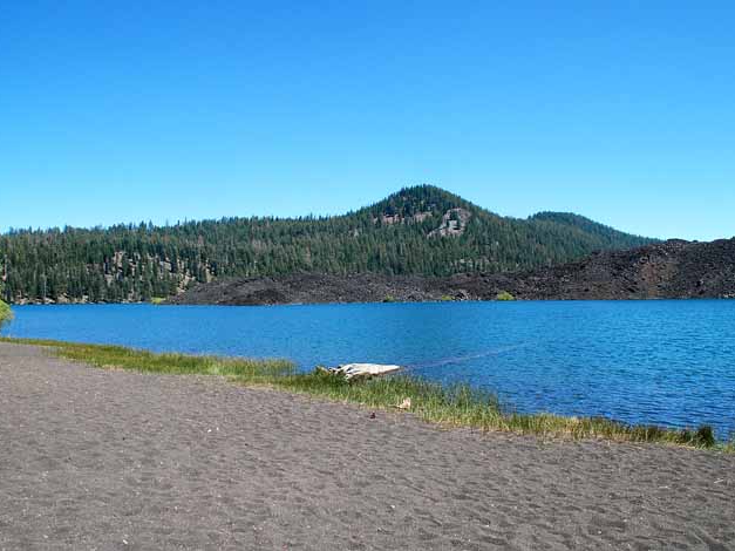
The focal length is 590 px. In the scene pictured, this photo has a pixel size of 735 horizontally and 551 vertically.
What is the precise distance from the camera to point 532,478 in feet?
43.9

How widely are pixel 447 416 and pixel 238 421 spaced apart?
24.1 ft

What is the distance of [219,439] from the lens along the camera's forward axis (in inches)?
624

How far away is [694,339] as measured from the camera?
52.5 m

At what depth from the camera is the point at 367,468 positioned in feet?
44.9

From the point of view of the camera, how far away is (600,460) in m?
15.4

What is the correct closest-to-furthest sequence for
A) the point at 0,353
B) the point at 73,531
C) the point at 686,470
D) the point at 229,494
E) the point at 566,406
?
1. the point at 73,531
2. the point at 229,494
3. the point at 686,470
4. the point at 566,406
5. the point at 0,353

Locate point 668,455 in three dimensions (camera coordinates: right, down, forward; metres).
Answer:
(8.07, 4.82, 15.95)

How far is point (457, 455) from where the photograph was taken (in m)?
15.6

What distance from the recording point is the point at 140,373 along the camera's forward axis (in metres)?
30.1

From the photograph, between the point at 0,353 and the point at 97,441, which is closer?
the point at 97,441

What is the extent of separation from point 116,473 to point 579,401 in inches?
812

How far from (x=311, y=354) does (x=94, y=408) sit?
92.9 ft

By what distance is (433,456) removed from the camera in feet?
50.2

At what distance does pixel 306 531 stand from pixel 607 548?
15.7 feet

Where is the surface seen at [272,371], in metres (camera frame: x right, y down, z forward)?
(-5.52, 5.57, 34.50)

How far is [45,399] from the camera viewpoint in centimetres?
1955

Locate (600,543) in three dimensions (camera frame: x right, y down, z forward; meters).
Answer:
(3.76, 4.32, 9.59)

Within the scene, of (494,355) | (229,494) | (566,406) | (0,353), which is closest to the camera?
(229,494)

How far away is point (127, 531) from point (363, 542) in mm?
3606

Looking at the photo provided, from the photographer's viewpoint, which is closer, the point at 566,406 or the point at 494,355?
the point at 566,406

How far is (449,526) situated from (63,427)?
10867mm
